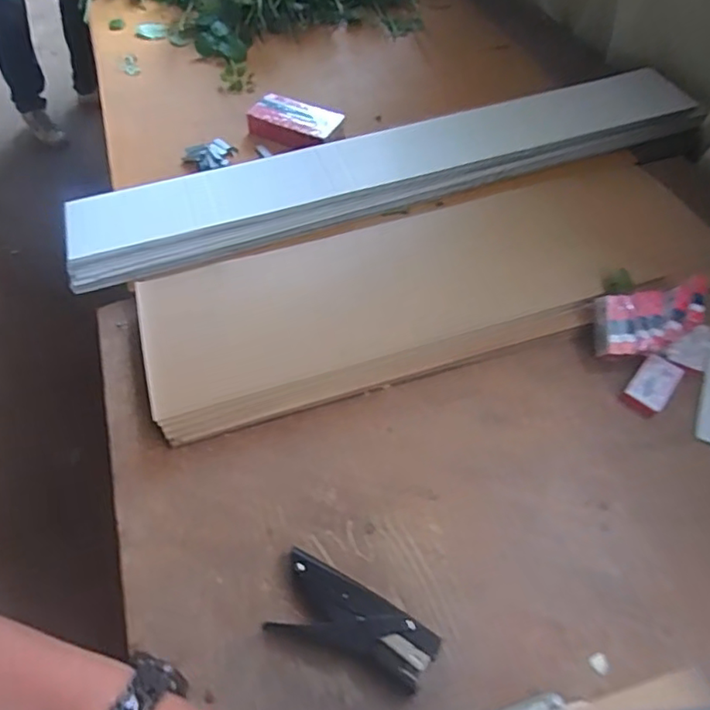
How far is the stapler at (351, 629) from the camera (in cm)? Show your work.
Opposite edges: (290, 582), (441, 648)
Real size ~ 14.9 cm
Size in the image = sqrt((441 - 290)**2 + (648 - 582)**2) = 165 px
Focal length ~ 580 px
Depth = focal length * real size / size in the image = 580 * 14.9 / 165 = 52.4 cm
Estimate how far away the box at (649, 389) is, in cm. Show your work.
Opposite edges: (669, 360), (636, 411)
Real size ~ 6.8 cm
Size in the image = sqrt((669 - 636)**2 + (411 - 360)**2) = 61 px
Depth = focal length * real size / size in the image = 580 * 6.8 / 61 = 64.7 cm
